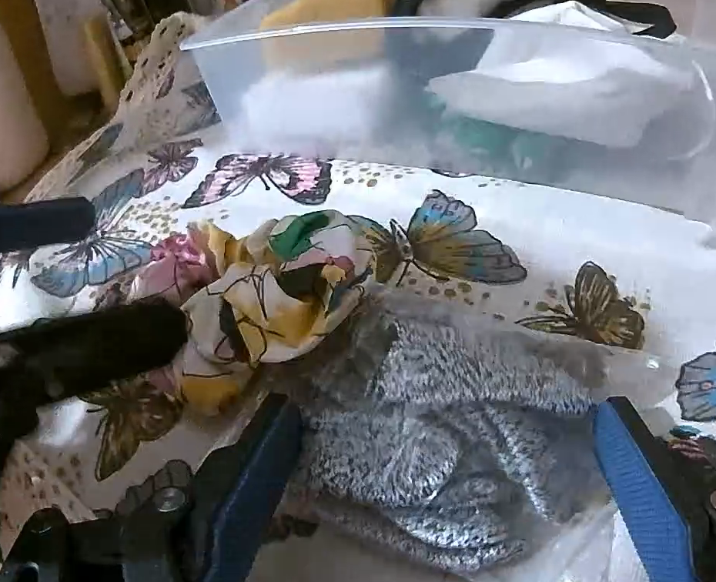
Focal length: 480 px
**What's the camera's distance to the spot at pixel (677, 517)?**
The depth is 2.3in.

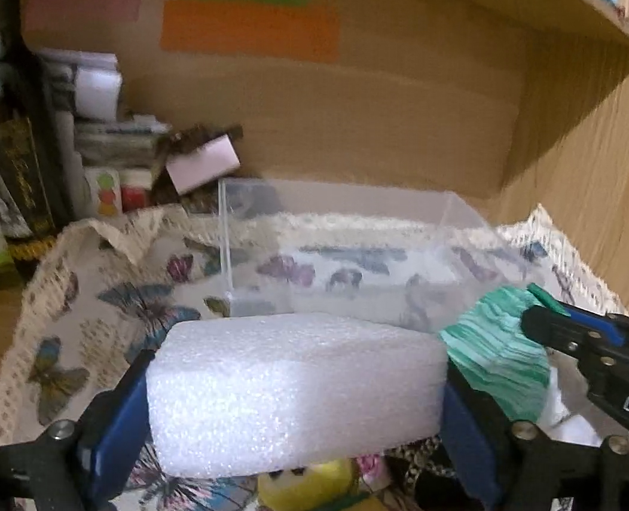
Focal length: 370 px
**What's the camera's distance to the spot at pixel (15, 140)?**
The depth is 7.2in.

